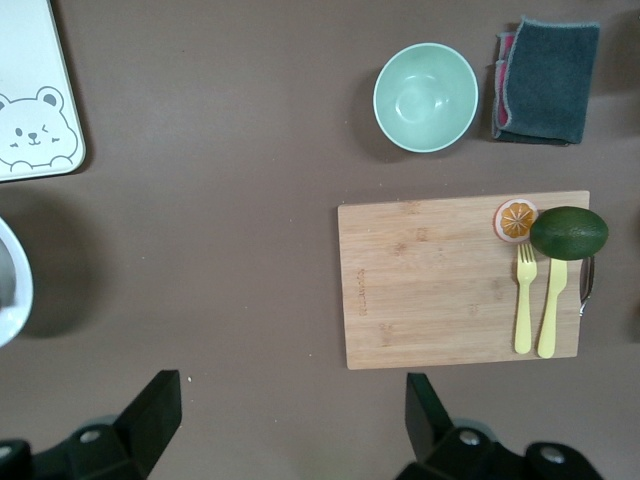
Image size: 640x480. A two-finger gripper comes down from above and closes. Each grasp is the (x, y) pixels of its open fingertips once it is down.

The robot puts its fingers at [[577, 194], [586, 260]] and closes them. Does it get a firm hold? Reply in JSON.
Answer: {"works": true}

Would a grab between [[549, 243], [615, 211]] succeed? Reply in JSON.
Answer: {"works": false, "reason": "finger_hits_object"}

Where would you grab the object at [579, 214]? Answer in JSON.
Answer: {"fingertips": [[549, 265], [579, 198]]}

